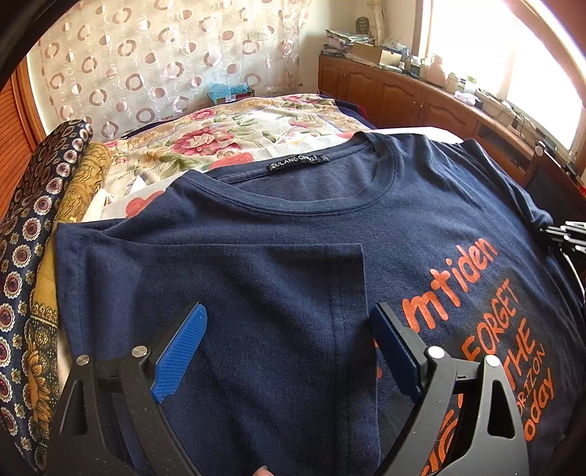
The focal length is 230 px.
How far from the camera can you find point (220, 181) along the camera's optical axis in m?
0.167

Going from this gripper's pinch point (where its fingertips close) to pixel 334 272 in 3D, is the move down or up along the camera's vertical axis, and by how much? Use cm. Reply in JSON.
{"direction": "up", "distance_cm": 2.1}

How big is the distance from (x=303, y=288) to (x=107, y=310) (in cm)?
11.2

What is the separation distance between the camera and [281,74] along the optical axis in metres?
1.432

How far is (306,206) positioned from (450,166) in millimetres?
198

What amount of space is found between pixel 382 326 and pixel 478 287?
9.5 cm

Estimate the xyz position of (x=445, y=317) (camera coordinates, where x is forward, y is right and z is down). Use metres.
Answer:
(0.104, 0.092, 0.042)

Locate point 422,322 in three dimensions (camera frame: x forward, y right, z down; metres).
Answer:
(0.104, 0.074, 0.042)

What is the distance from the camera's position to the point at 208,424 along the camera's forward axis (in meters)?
0.075

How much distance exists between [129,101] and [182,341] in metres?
1.814

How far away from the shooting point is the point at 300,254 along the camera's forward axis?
0.417 ft

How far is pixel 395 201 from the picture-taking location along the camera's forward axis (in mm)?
161

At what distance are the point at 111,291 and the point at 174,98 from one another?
68.77 inches

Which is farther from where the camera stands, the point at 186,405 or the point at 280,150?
the point at 280,150

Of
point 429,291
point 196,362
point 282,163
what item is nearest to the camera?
point 196,362

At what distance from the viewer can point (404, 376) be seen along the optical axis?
0.213 feet

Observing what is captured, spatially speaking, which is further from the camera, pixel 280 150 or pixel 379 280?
pixel 280 150

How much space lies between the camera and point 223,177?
0.177 m

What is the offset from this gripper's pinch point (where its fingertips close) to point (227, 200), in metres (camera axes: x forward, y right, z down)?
(0.023, -0.042, -0.067)

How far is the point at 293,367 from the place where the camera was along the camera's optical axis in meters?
0.093

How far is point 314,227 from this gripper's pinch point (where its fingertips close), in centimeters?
5.1

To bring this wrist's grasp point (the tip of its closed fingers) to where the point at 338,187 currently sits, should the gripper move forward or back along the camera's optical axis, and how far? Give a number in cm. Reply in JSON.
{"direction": "forward", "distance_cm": 4.0}

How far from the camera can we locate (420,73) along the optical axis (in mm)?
989

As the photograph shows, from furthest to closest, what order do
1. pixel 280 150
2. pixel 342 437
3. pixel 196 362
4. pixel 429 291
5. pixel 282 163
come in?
1. pixel 280 150
2. pixel 282 163
3. pixel 429 291
4. pixel 196 362
5. pixel 342 437

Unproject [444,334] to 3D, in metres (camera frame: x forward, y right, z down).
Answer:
(0.098, 0.088, 0.049)

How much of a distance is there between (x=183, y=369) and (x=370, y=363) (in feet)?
0.276
